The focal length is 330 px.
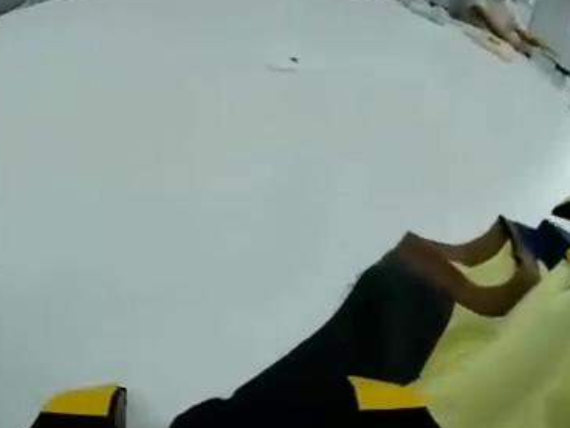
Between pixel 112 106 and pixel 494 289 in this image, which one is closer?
pixel 494 289

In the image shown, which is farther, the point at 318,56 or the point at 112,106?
the point at 318,56

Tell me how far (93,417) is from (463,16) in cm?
252.9

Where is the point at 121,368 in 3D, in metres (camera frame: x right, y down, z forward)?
(-0.069, 0.066, 0.117)

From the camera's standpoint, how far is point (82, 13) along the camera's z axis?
415 millimetres

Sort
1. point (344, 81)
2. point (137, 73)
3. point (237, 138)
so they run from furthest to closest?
point (344, 81) → point (137, 73) → point (237, 138)

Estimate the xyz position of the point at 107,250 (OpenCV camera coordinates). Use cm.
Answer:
(-9.2, 1.8, 15.2)

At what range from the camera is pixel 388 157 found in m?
0.253

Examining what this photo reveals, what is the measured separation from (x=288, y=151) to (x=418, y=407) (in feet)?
0.604

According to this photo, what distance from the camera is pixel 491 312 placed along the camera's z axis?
158mm

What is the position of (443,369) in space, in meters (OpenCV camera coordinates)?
(0.084, 0.076, 0.140)

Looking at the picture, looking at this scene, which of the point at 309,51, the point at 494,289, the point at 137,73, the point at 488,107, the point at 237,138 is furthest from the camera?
the point at 488,107

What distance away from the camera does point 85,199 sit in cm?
17.0

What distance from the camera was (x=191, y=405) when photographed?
4.52 inches

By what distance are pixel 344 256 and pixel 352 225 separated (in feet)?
0.079

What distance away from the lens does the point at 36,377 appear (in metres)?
0.101

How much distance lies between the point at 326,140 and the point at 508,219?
0.553 feet

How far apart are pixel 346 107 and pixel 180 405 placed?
26.9 cm

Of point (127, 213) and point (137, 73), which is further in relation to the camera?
point (137, 73)

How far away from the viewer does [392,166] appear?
0.246 meters

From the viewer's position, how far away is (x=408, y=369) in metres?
0.135

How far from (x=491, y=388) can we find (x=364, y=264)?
0.106 meters

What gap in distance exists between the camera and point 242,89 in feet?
0.911
